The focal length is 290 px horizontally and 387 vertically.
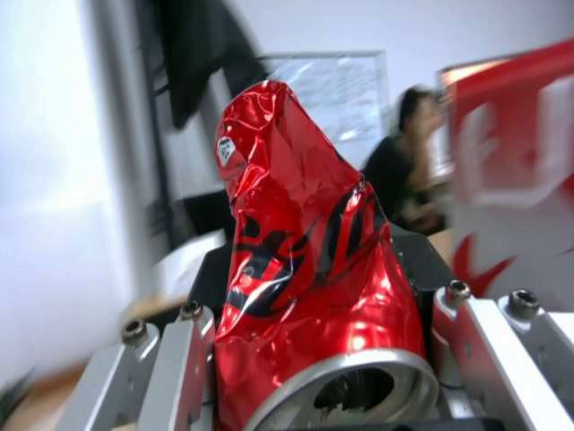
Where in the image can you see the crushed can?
(304, 251)

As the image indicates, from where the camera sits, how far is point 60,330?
0.23 metres

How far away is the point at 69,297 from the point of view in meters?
0.24

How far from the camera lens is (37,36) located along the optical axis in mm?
601

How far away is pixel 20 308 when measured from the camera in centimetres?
22.2

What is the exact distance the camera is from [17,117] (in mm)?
593
